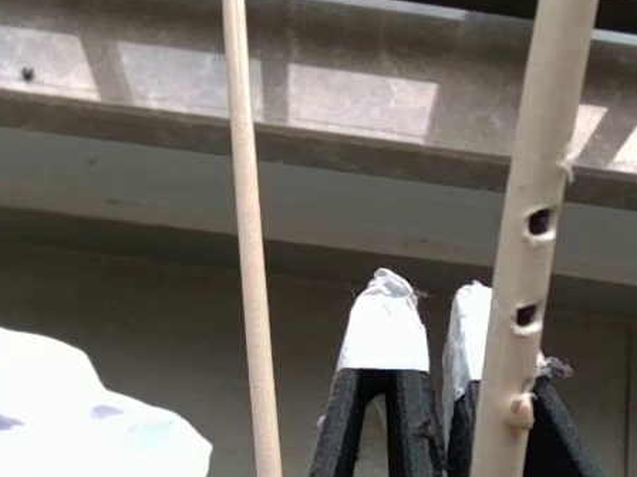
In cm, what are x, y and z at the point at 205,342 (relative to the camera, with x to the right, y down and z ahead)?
(-9.4, 8.9, 78.3)

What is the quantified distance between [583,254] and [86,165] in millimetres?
363

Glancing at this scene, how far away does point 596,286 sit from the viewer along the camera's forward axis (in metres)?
0.74

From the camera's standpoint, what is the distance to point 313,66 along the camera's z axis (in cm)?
56.9

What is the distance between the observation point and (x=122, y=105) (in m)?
0.56

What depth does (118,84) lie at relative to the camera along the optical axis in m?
0.56

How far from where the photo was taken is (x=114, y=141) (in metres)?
0.59

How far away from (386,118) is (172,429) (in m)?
0.23

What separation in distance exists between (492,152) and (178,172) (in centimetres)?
21.4

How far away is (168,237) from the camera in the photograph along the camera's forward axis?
0.76m

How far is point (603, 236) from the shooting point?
25.94 inches

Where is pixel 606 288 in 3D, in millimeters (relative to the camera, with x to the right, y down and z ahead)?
(234, 41, 744)

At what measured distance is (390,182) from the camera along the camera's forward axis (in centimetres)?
61.4

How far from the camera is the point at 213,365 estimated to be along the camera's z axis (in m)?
0.78

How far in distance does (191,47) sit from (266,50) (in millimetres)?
45

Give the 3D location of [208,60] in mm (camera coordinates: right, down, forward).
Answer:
(-64, -104, 569)

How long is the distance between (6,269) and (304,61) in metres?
0.37
